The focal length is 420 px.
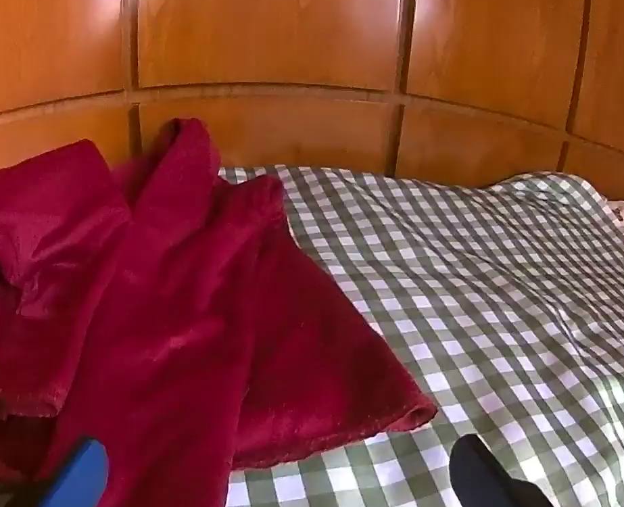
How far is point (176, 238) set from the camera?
13.14 inches

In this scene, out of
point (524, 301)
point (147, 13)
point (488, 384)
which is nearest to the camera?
point (488, 384)

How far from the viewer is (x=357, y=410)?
0.697 ft

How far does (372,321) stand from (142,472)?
0.680ft

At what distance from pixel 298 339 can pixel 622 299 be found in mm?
429

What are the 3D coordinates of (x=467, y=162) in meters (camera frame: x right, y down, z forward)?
(0.278, -0.172, 0.710)

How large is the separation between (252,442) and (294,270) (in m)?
0.162

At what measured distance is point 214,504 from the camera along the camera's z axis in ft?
0.471

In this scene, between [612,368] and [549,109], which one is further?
[549,109]

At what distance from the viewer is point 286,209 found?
47.9 cm

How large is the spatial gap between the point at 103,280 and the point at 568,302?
44.1cm

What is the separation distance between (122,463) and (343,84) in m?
0.582

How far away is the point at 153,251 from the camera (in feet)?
1.009

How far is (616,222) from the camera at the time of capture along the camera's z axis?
60.0cm

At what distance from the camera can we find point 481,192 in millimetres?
628

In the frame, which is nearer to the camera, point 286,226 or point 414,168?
point 286,226

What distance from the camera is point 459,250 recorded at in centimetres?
47.6

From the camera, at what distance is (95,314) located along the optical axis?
23.3cm

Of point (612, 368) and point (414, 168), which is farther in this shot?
point (414, 168)

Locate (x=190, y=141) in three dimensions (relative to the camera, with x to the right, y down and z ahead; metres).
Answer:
(-0.128, -0.125, 0.431)

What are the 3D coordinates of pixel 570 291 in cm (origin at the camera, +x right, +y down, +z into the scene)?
(29.7, 2.9, 41.5)

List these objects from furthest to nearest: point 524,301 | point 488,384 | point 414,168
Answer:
point 414,168
point 524,301
point 488,384

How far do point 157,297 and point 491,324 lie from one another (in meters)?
0.269
